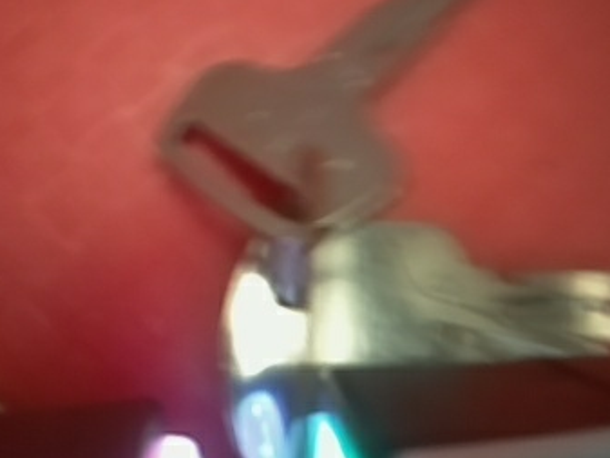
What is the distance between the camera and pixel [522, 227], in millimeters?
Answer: 82 mm
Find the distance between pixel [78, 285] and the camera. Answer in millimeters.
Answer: 72 mm
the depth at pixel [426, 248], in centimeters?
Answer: 7.7 cm
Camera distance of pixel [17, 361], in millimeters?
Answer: 70 mm
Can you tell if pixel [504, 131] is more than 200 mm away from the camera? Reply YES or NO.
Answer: NO
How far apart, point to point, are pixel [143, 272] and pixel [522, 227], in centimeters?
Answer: 5.0 cm
